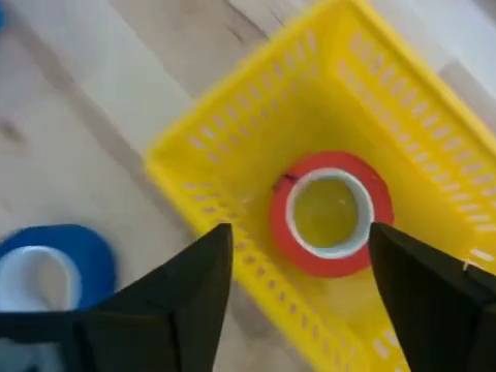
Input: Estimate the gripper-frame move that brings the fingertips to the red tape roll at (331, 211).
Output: Right 19mm, then down 23mm, then forward 74mm.
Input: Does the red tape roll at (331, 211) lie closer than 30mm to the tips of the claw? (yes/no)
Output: No.
